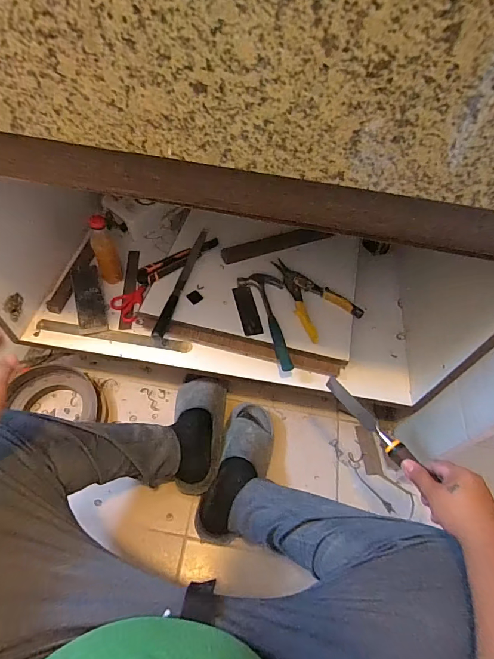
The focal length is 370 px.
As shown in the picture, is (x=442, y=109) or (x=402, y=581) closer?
(x=442, y=109)

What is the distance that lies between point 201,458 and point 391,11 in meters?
0.717

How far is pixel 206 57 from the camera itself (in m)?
0.290

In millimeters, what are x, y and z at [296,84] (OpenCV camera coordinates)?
(40, -197, 296)

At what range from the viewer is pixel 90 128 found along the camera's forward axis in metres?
0.353

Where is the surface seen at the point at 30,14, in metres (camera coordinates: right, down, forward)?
(-0.167, -0.243, 0.284)

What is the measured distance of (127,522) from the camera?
0.751m

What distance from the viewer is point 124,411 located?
0.875 m

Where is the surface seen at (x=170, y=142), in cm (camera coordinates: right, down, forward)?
(-7.3, -17.9, 35.2)

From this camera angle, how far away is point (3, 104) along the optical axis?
0.346m

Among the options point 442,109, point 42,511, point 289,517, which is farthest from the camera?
point 289,517

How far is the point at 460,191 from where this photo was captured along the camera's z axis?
34.8cm

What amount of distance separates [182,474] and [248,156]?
0.619 meters

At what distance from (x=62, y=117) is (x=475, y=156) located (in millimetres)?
378

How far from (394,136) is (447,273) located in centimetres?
60.5

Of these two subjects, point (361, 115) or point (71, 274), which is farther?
point (71, 274)

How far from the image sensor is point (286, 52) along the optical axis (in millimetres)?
279

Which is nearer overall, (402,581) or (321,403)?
(402,581)

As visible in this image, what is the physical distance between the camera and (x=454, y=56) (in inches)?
10.45

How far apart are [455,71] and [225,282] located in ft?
2.126

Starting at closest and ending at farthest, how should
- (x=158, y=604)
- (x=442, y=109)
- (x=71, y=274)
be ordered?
(x=442, y=109), (x=158, y=604), (x=71, y=274)

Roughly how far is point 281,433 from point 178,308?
38.5 centimetres

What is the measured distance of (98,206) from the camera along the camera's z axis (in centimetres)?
95.2
